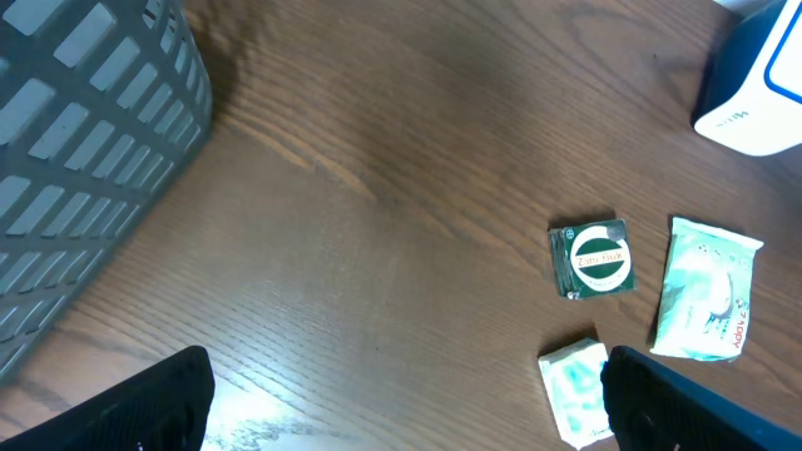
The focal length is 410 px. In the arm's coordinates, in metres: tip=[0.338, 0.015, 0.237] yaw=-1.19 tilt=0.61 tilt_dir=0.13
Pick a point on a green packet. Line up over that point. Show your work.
Green packet: pixel (592, 256)
Where the gripper would land: (348, 306)
Offset right in the image ≈ 0.202 m
Offset up in the image ≈ 0.044 m
Image right, in the arm's axes = (cos(yaw), sin(yaw)) = (cos(-1.19), sin(-1.19)) = (0.372, -0.928)
Image up, in the arm's axes = (-sin(yaw), cos(yaw)) = (0.928, 0.372)
Move = offset right × image right + offset up × image up = 0.202 × (0.372, -0.928) + 0.044 × (0.928, 0.372) = (0.116, -0.171) m
Goal = tip + move = (0.338, 0.015) + (0.116, -0.171) = (0.454, -0.156) m
Length of the move = √(0.116² + (-0.171)²) = 0.207 m
Already lined up (within 0.02 m)? 0.207 ≥ 0.02, so no
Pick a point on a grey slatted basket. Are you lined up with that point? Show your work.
Grey slatted basket: pixel (107, 87)
Where the gripper would land: (348, 306)
Offset right in the image ≈ -0.119 m
Offset up in the image ≈ 0.106 m
Image right, in the arm's axes = (cos(yaw), sin(yaw)) = (cos(-1.19), sin(-1.19)) = (0.372, -0.928)
Image up, in the arm's axes = (-sin(yaw), cos(yaw)) = (0.928, 0.372)
Move = offset right × image right + offset up × image up = -0.119 × (0.372, -0.928) + 0.106 × (0.928, 0.372) = (0.054, 0.150) m
Goal = tip + move = (0.338, 0.015) + (0.054, 0.150) = (0.392, 0.165) m
Length of the move = √(0.054² + 0.150²) = 0.159 m
Lined up (within 0.02 m)? 0.159 ≥ 0.02, so no
